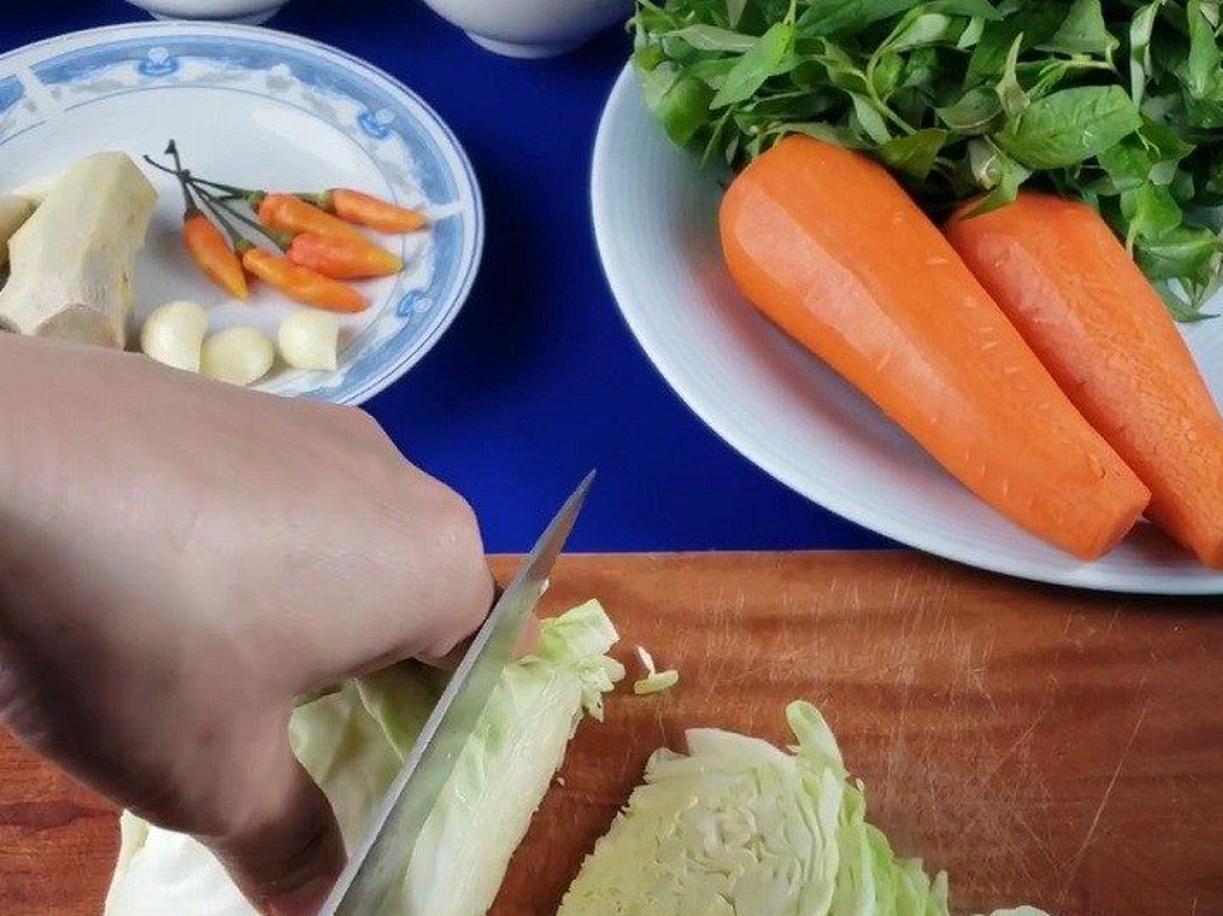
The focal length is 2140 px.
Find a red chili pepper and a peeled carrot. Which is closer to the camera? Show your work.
Red chili pepper: pixel (302, 282), depth: about 68.4 cm
Peeled carrot: pixel (920, 338), depth: about 60.7 cm
Compare the depths: 60.7 < 68.4
Closer: peeled carrot
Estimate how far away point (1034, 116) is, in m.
0.60
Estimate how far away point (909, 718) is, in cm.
56.8
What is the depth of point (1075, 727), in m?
0.57
